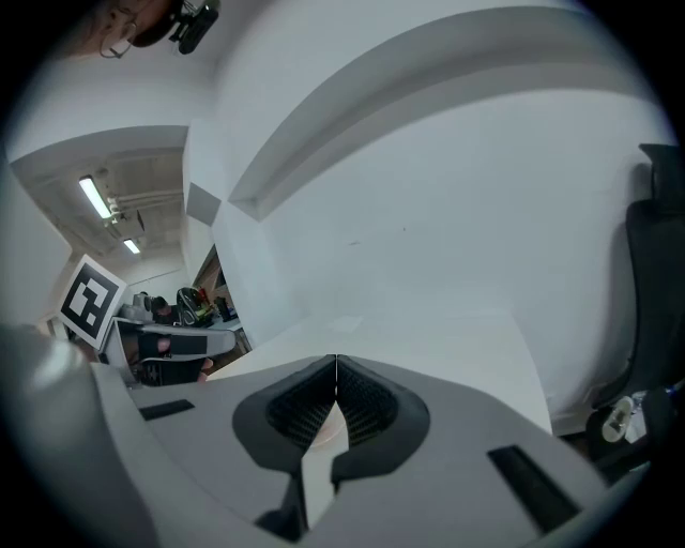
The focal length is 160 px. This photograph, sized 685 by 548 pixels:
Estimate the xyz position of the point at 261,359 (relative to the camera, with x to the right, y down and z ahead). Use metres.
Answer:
(-0.280, 0.297, 0.497)

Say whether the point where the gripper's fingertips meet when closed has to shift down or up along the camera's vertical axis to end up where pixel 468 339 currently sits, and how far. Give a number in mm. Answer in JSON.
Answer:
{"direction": "down", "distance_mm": 101}

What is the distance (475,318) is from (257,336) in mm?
1044

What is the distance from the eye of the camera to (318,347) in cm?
49.7

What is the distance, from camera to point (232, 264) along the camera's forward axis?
0.813 meters

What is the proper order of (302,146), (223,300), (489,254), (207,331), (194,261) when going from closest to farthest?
(207,331)
(489,254)
(302,146)
(223,300)
(194,261)

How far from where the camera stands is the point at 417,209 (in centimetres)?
40.3

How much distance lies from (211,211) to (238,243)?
1.126ft

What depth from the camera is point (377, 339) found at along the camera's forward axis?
44.8cm

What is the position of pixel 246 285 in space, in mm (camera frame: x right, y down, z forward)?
(-506, 56, 790)

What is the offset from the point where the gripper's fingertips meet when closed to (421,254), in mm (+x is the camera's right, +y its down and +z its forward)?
(234, -112, 326)

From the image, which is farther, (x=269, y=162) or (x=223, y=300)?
(x=223, y=300)

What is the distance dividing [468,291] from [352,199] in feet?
1.473

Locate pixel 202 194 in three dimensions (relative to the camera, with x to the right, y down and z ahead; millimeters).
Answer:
(-760, -442, 670)

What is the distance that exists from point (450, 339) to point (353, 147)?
0.628m

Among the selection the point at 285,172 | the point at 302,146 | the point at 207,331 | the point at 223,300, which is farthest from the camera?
the point at 223,300

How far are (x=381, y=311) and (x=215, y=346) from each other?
1.666ft

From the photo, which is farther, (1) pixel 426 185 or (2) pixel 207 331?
(1) pixel 426 185

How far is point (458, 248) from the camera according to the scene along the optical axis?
1.213 feet

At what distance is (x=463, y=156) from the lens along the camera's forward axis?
294 millimetres

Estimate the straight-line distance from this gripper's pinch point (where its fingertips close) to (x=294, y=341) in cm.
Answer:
53.4

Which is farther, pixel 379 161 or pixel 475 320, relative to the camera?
pixel 379 161

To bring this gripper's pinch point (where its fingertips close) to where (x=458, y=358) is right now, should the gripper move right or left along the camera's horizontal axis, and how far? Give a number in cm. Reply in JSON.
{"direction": "right", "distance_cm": 25.3}

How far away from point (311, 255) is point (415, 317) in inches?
18.61

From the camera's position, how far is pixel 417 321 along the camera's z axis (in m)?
0.464

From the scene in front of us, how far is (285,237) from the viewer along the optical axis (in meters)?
0.761

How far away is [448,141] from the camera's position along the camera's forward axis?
11.81 inches
